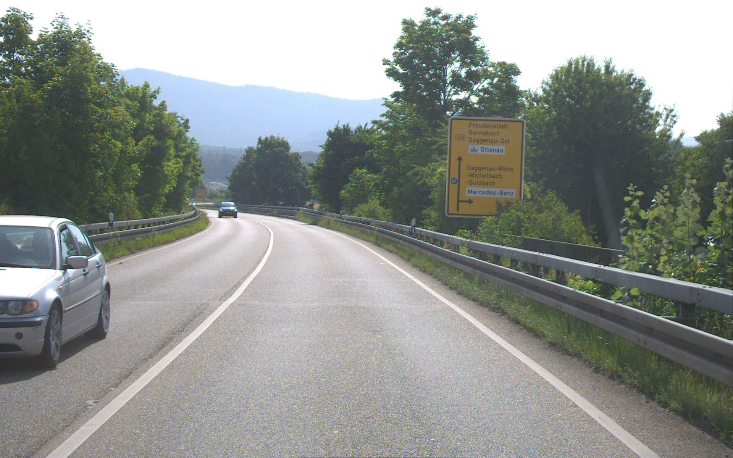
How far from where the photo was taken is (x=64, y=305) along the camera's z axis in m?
12.9

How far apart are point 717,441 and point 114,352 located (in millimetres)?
7002

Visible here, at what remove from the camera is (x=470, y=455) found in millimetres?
8088

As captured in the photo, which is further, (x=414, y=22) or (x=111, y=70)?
(x=414, y=22)

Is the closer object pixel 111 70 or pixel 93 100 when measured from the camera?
pixel 93 100

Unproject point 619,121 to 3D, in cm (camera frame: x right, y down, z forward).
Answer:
(1337, -533, 6863)

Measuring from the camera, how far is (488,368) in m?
12.7

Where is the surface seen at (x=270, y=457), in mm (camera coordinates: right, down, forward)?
(-572, 1420, 8019)

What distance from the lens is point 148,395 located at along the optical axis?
10604mm

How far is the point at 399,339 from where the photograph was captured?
50.4 ft

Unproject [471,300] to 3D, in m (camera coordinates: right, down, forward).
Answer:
(1.83, 1.28, 22.21)

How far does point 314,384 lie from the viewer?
11.3 m

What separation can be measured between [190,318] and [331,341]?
3440 millimetres

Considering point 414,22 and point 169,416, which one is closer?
point 169,416

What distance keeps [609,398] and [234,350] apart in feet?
15.4

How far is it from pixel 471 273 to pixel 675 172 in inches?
1794

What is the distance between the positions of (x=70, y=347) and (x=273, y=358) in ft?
6.64

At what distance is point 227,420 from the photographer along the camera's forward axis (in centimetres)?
957

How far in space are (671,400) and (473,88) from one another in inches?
1853

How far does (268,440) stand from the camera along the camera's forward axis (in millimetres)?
8663

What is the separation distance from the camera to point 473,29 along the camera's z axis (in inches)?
2301

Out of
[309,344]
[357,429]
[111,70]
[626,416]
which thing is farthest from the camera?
[111,70]

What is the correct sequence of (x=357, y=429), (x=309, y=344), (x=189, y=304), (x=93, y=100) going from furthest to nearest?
(x=93, y=100), (x=189, y=304), (x=309, y=344), (x=357, y=429)
